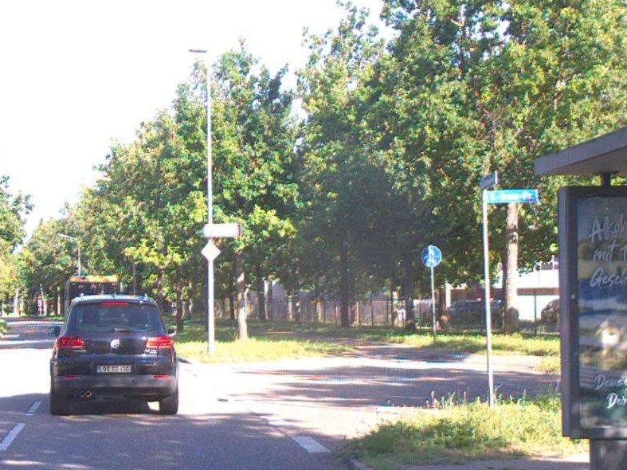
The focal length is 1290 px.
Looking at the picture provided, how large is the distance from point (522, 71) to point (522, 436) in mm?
25708

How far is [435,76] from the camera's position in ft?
134

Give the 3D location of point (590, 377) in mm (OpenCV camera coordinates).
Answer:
(2137, 1062, 10274)

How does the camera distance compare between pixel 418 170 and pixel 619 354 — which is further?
pixel 418 170

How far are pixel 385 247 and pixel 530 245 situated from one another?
9263mm

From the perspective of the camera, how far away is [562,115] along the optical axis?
42922 millimetres

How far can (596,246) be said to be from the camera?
33.8 ft

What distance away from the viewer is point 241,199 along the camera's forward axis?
44161 mm

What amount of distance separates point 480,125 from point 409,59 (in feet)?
10.0

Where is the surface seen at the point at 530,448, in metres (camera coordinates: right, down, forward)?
(2.11, 1.99, 12.81)

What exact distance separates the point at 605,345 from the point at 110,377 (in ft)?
27.6

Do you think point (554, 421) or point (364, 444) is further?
point (554, 421)

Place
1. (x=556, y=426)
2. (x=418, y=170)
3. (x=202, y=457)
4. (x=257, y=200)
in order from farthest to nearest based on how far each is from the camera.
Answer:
(x=257, y=200), (x=418, y=170), (x=556, y=426), (x=202, y=457)

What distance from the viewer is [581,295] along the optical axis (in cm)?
1020

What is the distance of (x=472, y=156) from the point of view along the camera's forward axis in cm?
3826

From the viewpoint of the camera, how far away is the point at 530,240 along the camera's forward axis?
1854 inches

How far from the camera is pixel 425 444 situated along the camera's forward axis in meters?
13.0

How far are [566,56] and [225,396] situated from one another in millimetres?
20674

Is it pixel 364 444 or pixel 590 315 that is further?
pixel 364 444

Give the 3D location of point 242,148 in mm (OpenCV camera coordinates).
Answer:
(-2356, -2727, 42697)

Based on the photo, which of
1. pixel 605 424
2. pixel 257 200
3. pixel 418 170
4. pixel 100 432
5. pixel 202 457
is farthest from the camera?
pixel 257 200

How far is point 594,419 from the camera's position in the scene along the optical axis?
1025 centimetres

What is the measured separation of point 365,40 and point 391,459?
53.5m
